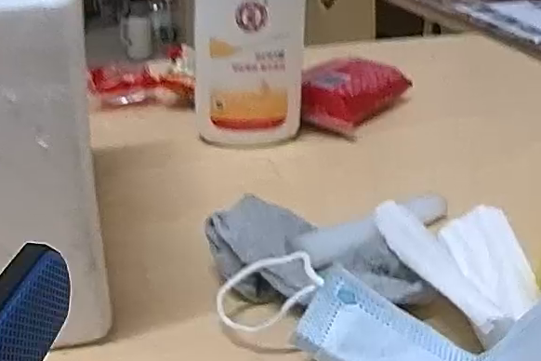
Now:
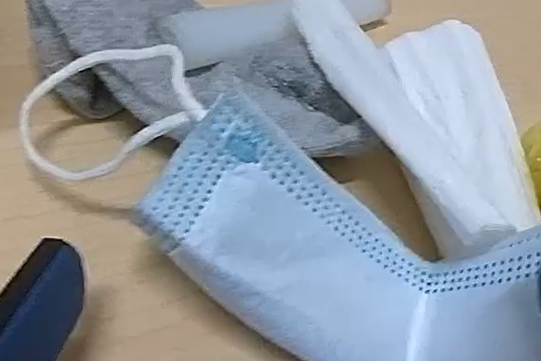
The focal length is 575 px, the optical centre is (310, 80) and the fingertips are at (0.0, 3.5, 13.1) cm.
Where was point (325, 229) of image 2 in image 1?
[402, 337]
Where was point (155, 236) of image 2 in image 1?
[304, 350]
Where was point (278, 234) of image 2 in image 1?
[374, 341]
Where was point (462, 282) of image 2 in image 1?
[489, 358]
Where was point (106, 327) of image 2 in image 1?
out of view
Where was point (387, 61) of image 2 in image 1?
[440, 242]
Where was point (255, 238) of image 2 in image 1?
[360, 343]
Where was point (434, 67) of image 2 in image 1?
[470, 238]
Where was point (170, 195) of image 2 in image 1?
[310, 323]
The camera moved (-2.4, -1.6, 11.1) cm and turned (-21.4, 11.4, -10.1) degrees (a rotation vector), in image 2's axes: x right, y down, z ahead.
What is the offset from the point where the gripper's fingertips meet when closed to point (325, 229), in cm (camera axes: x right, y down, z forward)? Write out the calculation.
Match in image 1: (402, 337)
Lens distortion: too large to triangulate
Depth by eye: about 13.4 cm
Right of the camera = (x - centre x) * depth / focal length = (325 - 310) * 13.4 / 575 = 0.3 cm
Down from the camera = (y - centre y) * depth / focal length = (229 - 80) * 13.4 / 575 = 3.5 cm
Offset = (right, down, depth) - fingertips = (0.3, 3.5, 13.4) - (0.0, 3.5, 13.1) = (0.3, 0.0, 0.3) cm
Between the fingers? yes
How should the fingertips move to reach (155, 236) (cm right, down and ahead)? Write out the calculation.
Match in image 1: (304, 350)
Lens distortion: too large to triangulate
Depth by eye: about 11.5 cm
Right of the camera: about -3.3 cm
Down from the camera: about 3.3 cm
Offset = (right, down, depth) - fingertips = (-3.3, 3.3, 11.5) - (0.0, 3.5, 13.1) = (-3.3, -0.2, -1.6) cm
Between the fingers? maybe
